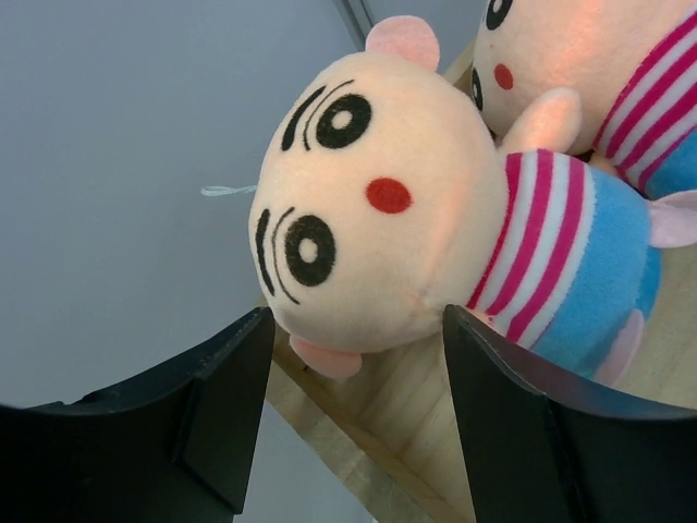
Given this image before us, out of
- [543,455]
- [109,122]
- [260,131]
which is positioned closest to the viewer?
[543,455]

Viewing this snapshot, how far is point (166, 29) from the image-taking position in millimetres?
332

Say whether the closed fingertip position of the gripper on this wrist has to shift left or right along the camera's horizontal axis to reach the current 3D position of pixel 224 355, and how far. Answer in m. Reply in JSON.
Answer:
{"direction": "left", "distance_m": 0.031}

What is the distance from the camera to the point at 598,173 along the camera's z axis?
0.526 feet

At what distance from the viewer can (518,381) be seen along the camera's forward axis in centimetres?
8.0

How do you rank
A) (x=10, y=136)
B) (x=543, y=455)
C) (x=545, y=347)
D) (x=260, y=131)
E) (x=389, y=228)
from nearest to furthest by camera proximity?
1. (x=543, y=455)
2. (x=389, y=228)
3. (x=545, y=347)
4. (x=10, y=136)
5. (x=260, y=131)

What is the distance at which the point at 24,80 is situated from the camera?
257mm

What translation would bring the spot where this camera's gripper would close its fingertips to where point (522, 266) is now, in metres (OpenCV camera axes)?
(0.061, -0.018, 0.006)

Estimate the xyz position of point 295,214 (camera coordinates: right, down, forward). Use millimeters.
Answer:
(-20, -17, 147)

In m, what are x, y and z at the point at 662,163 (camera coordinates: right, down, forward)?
(0.129, -0.041, 0.176)

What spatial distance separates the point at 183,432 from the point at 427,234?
0.307ft

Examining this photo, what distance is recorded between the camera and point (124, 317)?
12.67 inches

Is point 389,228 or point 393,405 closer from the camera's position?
point 389,228

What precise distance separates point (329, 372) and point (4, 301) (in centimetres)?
22.3

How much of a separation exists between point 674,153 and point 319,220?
5.76 inches

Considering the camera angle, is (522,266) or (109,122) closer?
(522,266)

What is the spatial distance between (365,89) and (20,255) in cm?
24.6

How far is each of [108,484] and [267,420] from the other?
39.2 centimetres

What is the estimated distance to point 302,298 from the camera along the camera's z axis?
0.490 feet

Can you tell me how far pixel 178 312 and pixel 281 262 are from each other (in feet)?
0.811

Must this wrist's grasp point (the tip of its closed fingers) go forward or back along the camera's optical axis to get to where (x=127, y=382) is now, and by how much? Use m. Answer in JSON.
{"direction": "back", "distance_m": 0.066}

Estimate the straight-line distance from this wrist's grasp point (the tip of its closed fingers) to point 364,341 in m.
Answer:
0.013

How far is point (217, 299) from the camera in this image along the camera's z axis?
0.391m

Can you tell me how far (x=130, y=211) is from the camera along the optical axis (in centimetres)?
31.7

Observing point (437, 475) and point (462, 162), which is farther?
point (437, 475)

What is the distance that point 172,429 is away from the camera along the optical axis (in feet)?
0.232

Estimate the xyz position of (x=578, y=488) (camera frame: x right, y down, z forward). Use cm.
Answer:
(3.2, 3.3, 6.1)
